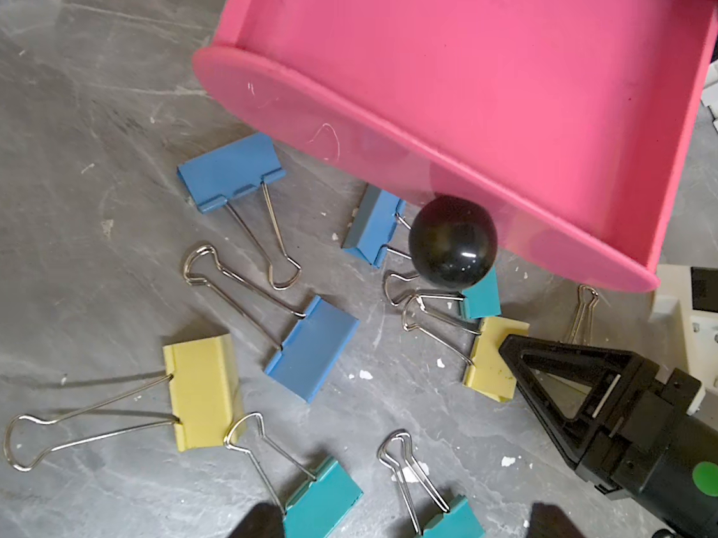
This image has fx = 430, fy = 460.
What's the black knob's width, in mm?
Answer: 29
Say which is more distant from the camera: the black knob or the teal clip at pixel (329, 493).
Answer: teal clip
